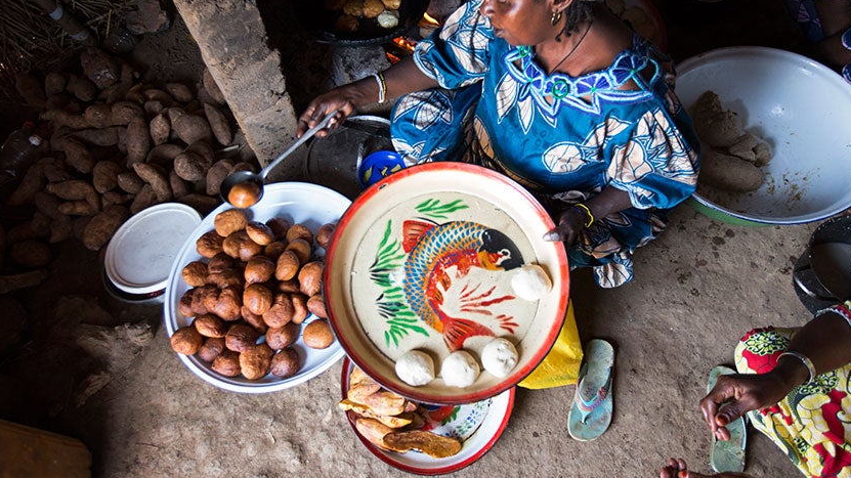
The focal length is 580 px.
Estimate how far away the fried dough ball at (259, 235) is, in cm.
237.7
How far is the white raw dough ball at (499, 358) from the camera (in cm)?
172.2
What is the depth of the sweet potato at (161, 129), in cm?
281.6
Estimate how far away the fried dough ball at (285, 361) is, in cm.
222.5
